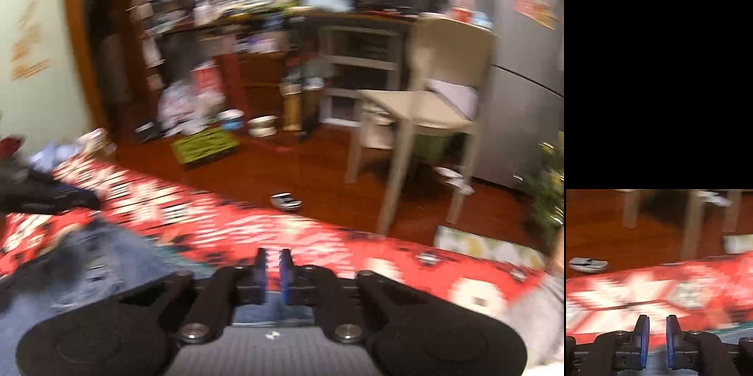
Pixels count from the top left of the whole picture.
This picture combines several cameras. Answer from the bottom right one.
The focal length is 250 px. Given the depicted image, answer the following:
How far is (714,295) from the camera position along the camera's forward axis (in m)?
0.269

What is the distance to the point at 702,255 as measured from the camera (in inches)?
43.34

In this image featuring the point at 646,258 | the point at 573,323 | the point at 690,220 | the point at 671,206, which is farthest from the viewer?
the point at 671,206

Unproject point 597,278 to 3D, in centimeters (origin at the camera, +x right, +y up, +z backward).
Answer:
(-6.8, 0.4, -26.9)

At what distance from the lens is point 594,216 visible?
1.244 metres

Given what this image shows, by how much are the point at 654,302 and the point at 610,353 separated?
167mm

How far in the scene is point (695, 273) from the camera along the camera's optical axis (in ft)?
0.953

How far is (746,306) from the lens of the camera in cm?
26.1

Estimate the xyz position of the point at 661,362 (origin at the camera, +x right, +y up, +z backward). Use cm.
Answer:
(0.2, -6.5, -19.6)

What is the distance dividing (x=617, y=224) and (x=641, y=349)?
1.162 meters

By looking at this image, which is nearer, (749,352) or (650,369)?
(749,352)

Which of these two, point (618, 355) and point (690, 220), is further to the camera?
point (690, 220)

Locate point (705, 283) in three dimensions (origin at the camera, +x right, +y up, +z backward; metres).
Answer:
(0.052, -0.001, -0.280)

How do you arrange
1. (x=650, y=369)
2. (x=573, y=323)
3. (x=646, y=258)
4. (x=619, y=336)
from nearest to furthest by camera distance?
(x=619, y=336) < (x=650, y=369) < (x=573, y=323) < (x=646, y=258)

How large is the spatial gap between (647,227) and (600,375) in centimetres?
117.8

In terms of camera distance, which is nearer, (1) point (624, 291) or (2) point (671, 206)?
(1) point (624, 291)

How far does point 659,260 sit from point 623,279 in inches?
31.58

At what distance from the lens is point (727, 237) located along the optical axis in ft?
3.788

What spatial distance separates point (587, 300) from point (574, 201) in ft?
4.114

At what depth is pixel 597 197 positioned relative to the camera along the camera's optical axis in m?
1.386

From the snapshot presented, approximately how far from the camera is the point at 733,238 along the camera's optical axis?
1138mm

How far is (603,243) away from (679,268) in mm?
869

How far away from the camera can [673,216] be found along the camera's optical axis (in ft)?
4.259
